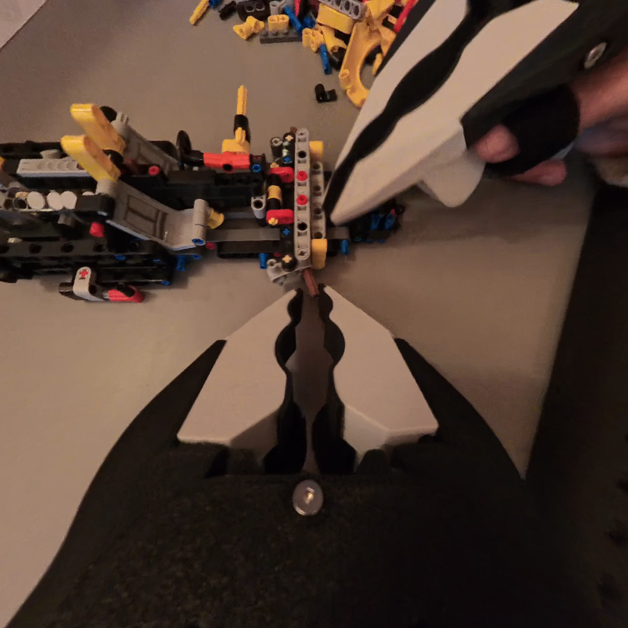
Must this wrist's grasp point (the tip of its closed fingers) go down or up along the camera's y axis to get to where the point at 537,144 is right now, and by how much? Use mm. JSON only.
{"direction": "up", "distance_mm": 57}

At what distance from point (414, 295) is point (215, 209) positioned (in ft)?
0.41

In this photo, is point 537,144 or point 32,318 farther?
point 32,318

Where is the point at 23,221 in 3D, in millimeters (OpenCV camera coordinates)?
(-148, -47, 135)

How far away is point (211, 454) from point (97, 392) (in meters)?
0.13

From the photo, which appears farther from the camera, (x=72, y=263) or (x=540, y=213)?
(x=540, y=213)

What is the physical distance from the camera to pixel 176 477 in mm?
56

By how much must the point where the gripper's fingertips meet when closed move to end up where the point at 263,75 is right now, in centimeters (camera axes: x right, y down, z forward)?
(-3.8, -16.4, 4.4)

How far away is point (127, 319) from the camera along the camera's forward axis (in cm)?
15.4

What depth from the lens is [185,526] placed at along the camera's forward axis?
4.6cm

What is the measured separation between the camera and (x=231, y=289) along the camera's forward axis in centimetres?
15.9

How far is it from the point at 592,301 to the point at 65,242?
0.28 metres

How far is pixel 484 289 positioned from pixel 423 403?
12.2 centimetres

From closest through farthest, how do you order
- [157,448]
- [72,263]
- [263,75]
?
[157,448] < [72,263] < [263,75]

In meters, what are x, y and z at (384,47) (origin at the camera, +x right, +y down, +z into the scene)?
(0.051, -0.192, 0.189)

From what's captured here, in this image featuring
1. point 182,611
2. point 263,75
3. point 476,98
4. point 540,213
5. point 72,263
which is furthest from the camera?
point 263,75

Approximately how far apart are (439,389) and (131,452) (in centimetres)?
8.1

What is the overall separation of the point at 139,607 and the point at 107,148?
0.16 meters

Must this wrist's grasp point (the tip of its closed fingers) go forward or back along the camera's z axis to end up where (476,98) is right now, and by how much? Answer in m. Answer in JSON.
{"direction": "back", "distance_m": 0.059}

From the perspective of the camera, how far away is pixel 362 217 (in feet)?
0.49

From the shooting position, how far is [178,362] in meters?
0.15

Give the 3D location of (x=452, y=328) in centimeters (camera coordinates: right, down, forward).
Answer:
(8.1, 0.9, 15.5)

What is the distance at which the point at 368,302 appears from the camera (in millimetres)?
158

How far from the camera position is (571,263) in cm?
16.5

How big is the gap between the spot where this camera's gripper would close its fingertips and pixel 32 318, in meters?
0.17

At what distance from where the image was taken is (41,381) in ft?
0.48
